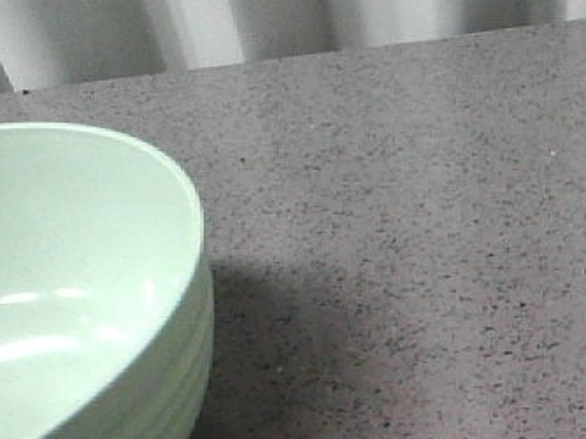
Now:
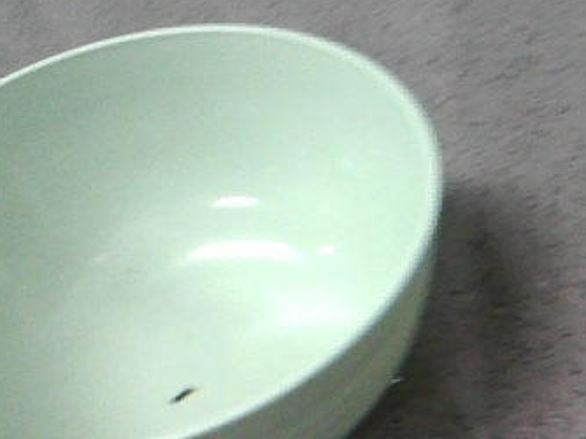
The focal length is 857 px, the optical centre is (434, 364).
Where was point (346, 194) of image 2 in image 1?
[136, 279]
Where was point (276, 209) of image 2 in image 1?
[69, 306]
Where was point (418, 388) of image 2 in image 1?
out of view
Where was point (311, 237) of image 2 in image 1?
[108, 329]
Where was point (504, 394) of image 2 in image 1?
out of view
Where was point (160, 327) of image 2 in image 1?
out of view
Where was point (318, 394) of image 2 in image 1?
out of view
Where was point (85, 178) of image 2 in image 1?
out of view
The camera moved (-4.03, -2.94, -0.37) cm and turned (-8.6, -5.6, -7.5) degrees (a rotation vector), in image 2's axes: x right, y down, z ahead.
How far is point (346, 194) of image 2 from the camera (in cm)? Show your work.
In image 1: (136, 279)
Lens distortion: small
Without the rotation = (136, 279) rotated by (8.6, 5.6, 7.5) degrees = (242, 117)
Shift in x = 242 - 346 = -104 px
Pixels from centre = 242 - 434 = -192 px
Depth = (focal length × move right - pixels from centre × move ahead) / shift = (857 × (-4.03) - (-192) × (-0.37)) / (-104) = (-3453.71 - 71.04) / (-104) = -3524.75 / (-104) = 33.9 cm
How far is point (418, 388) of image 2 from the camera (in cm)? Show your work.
In image 1: out of view, so can't triangulate
Estimated depth ≈ 33.2 cm
